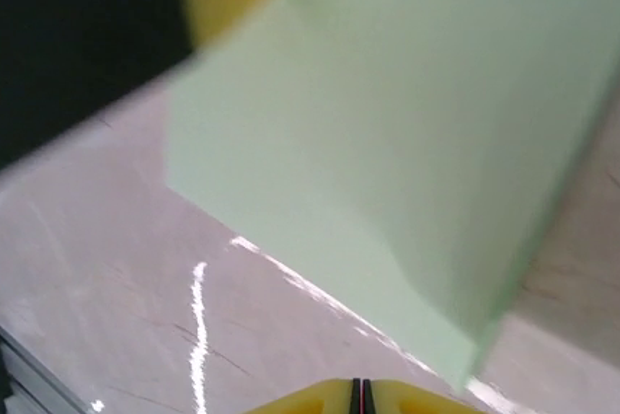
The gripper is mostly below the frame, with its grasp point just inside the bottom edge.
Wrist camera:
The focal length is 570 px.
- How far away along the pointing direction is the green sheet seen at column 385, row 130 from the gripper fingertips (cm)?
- 3.3 cm
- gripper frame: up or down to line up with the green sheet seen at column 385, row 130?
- Up
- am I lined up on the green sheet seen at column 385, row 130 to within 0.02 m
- Nope
